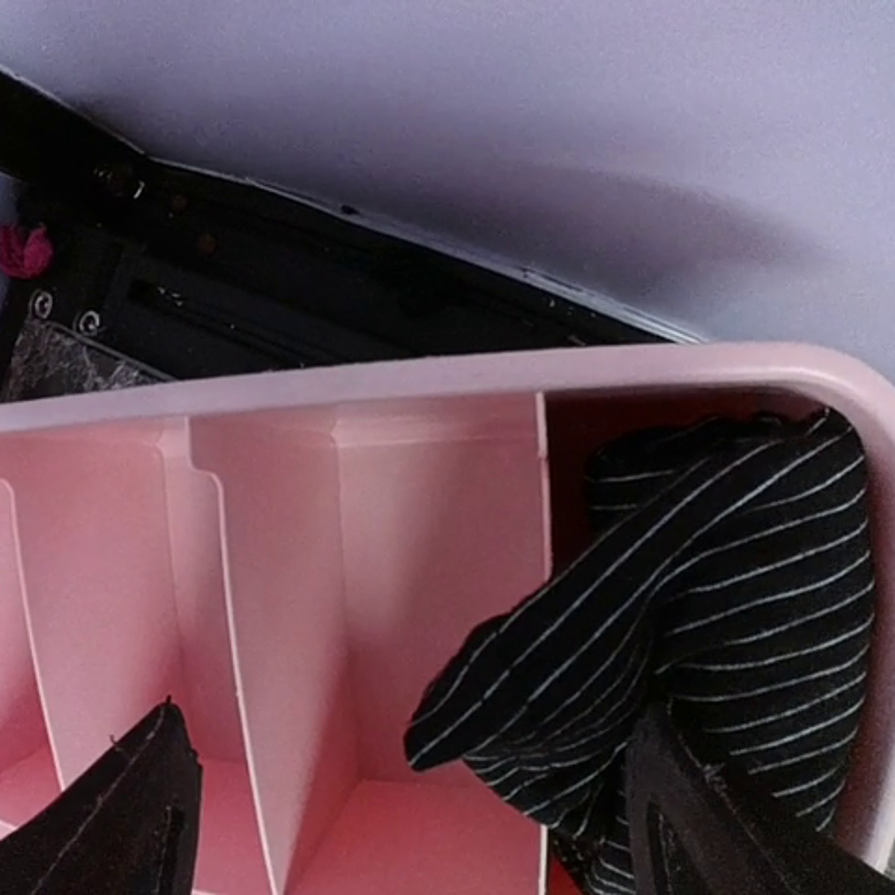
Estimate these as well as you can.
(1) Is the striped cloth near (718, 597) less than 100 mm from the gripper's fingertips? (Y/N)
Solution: Y.
